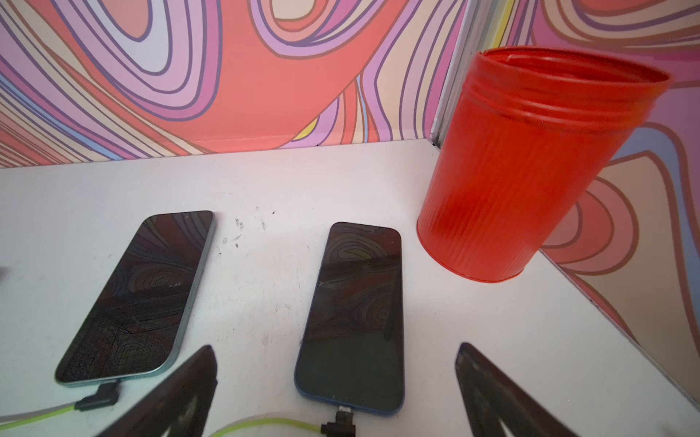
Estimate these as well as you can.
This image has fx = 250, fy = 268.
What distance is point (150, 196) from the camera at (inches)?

11.7 inches, roughly.

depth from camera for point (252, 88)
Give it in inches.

14.4 inches.

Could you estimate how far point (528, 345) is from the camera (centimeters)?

18.2 centimeters or so.

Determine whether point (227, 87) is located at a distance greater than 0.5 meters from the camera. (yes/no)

No

